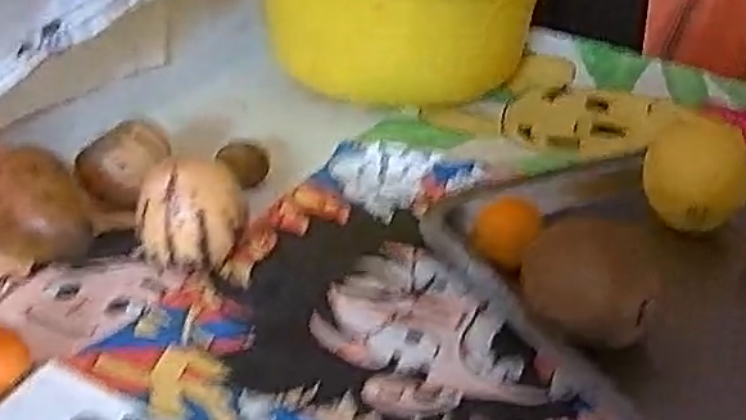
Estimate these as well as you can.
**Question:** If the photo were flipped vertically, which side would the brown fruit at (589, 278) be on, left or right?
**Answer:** Right.

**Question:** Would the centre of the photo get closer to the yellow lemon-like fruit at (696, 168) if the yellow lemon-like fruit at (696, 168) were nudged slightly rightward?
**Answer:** No.

